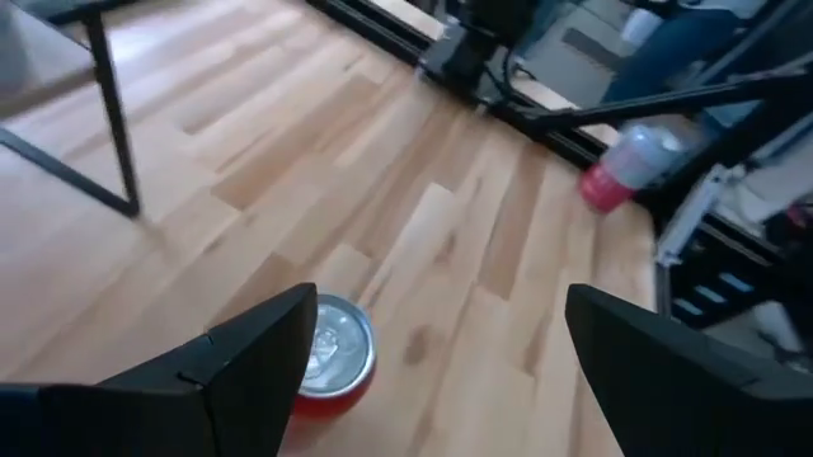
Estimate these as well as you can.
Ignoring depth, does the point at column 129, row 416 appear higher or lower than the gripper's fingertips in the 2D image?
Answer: lower
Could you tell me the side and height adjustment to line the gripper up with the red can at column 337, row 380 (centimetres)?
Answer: 4.6 to the left, 8.1 down
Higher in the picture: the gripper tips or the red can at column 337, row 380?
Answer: the gripper tips
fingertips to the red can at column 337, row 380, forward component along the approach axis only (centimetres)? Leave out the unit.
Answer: 6.8
